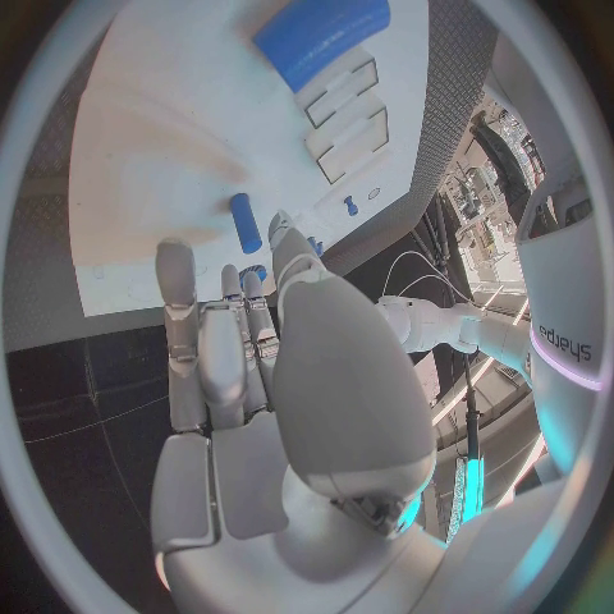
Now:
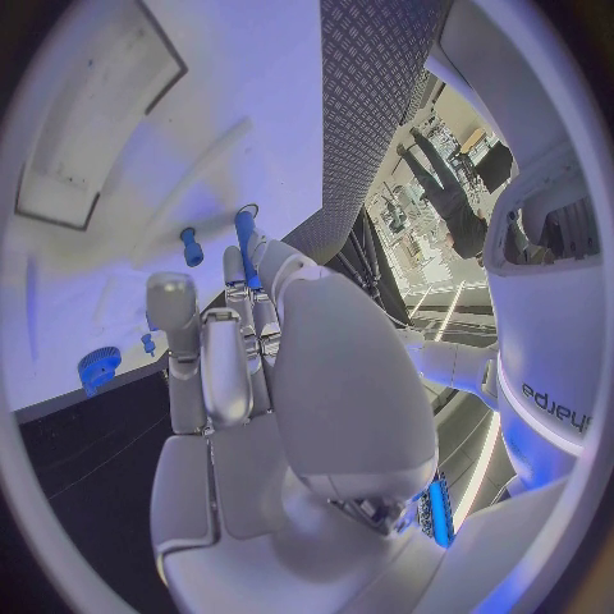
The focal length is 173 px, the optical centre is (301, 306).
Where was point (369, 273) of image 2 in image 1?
[439, 252]
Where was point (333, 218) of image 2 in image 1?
[414, 198]
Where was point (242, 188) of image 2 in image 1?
[375, 178]
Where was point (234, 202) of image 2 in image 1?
[369, 185]
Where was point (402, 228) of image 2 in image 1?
[476, 214]
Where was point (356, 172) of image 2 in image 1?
[432, 168]
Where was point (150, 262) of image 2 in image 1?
[321, 209]
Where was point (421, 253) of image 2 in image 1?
[494, 245]
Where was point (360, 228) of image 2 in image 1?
[433, 208]
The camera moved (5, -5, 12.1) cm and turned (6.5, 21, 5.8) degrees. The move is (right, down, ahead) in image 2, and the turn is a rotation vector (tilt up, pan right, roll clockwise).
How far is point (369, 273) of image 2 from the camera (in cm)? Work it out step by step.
Same point in image 1: (439, 252)
Lens distortion: too large to triangulate
Estimated depth ≈ 66.8 cm
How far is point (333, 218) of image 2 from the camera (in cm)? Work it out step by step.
Same point in image 1: (414, 198)
Lens distortion: too large to triangulate
Estimated depth ≈ 29.3 cm
